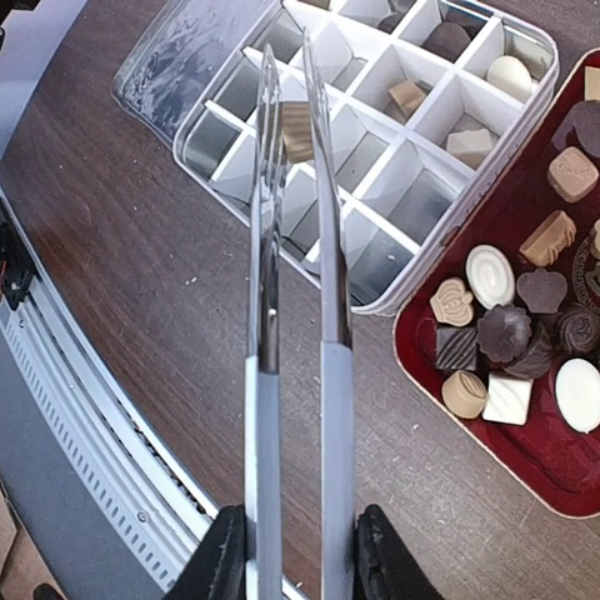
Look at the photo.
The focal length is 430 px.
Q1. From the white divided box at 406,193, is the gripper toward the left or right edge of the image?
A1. left

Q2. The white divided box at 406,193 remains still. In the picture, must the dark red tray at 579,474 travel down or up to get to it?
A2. up

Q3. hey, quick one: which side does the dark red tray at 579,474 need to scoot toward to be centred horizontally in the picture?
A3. left

